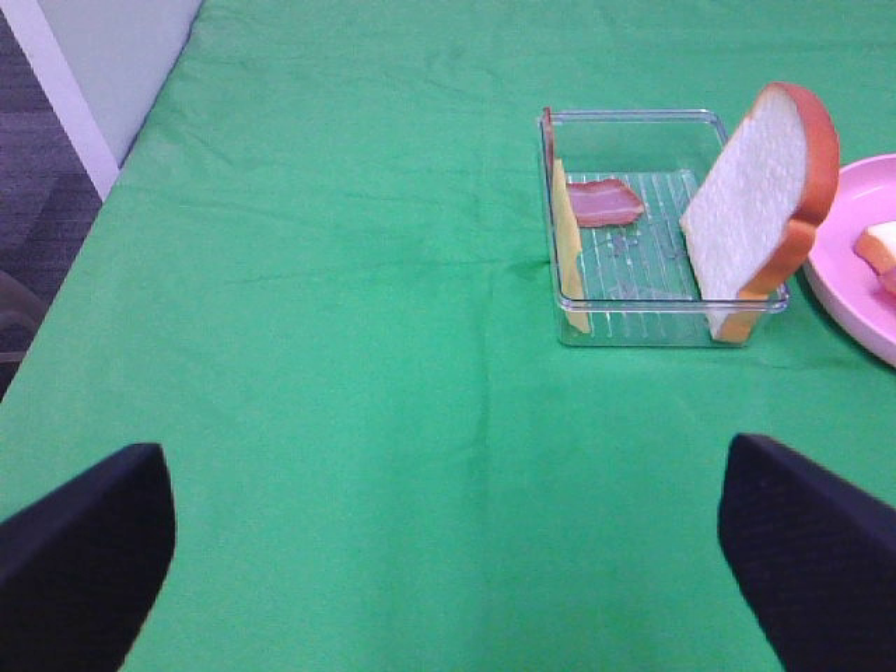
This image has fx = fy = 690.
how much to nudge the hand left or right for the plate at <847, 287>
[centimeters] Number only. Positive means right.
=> +26.8
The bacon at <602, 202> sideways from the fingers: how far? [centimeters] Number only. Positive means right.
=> +12.4
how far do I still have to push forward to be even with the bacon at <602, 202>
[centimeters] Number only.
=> 40.8
